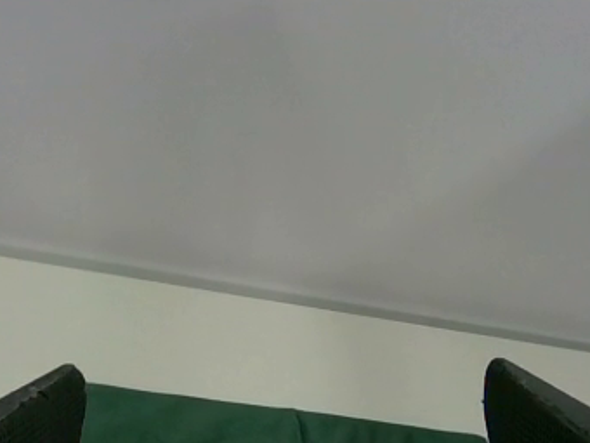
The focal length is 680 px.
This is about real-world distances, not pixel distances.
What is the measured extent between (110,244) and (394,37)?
400mm

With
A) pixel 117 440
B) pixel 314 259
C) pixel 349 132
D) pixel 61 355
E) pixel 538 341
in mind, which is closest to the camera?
pixel 117 440

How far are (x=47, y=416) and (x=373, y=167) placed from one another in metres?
0.684

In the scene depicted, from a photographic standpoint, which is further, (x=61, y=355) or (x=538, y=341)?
(x=538, y=341)

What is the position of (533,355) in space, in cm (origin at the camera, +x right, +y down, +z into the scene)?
(33.9, 19.0, 95.6)

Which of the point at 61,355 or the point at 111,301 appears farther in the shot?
the point at 111,301

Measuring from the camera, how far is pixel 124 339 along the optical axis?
2.409ft

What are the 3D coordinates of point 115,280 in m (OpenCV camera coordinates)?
(-0.212, 0.070, 0.798)

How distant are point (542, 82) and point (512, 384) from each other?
67.6 cm

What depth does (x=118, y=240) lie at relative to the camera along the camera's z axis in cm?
80.9

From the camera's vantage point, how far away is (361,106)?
2.409ft

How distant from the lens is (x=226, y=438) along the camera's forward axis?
67.7cm

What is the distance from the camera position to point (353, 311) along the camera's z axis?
0.923 meters

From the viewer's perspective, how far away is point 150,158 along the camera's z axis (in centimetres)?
74.2

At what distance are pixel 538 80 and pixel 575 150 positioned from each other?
114 mm

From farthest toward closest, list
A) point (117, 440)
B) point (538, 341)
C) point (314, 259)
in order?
point (538, 341)
point (314, 259)
point (117, 440)

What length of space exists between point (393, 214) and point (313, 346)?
18.7 cm

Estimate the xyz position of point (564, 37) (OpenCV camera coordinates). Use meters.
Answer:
(0.274, -0.186, 0.711)

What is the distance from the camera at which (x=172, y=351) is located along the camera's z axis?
0.745 m

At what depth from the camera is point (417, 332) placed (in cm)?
90.6

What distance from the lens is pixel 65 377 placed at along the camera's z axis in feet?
0.433

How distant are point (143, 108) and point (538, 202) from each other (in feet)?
1.598

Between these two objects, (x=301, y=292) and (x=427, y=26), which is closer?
(x=427, y=26)
